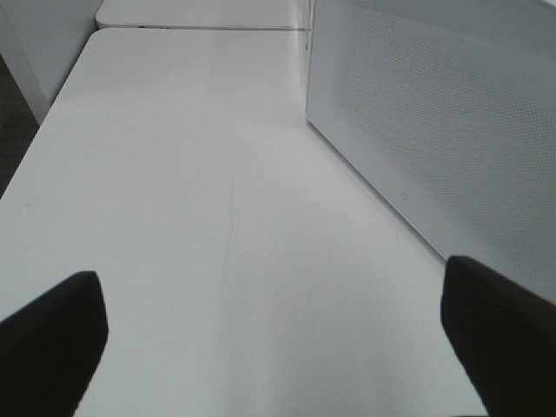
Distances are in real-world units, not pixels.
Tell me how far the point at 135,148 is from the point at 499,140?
390mm

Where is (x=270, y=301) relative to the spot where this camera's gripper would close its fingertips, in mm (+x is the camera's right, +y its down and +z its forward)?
(-5, 69, 268)

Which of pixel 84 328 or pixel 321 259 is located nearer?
pixel 84 328

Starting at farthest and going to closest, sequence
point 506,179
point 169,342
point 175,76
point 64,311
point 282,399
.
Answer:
point 175,76
point 169,342
point 282,399
point 506,179
point 64,311

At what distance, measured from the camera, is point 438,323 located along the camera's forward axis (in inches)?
14.79

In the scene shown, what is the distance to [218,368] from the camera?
1.149ft

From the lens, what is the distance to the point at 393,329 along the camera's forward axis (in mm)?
371

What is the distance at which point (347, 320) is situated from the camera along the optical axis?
0.377 meters

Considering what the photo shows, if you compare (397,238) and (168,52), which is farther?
(168,52)

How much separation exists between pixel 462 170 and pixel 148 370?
299 mm

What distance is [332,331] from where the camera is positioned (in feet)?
1.215

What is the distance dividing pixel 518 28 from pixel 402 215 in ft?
0.727

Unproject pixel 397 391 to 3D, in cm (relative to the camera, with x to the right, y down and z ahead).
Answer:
(9.5, 15.8, 33.9)

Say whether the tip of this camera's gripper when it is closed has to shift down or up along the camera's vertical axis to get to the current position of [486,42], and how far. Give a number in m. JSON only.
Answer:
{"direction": "up", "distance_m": 0.127}

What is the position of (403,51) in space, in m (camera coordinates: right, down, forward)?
(0.103, -0.112, 0.349)

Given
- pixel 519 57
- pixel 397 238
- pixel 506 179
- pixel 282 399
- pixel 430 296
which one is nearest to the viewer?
pixel 519 57

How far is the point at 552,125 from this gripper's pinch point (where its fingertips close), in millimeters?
232

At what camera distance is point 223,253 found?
422mm

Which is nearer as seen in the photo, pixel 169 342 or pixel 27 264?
pixel 169 342

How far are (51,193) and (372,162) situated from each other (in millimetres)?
349

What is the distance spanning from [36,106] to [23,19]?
11.3 cm

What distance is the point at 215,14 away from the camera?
0.725 metres

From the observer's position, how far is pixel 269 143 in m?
0.522

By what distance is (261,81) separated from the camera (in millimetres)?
604

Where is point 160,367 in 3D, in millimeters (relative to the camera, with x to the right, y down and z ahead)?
(-94, 145, 351)

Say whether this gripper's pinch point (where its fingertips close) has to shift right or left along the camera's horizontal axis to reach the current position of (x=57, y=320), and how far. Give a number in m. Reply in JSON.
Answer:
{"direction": "left", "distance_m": 0.049}

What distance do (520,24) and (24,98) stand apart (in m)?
0.567
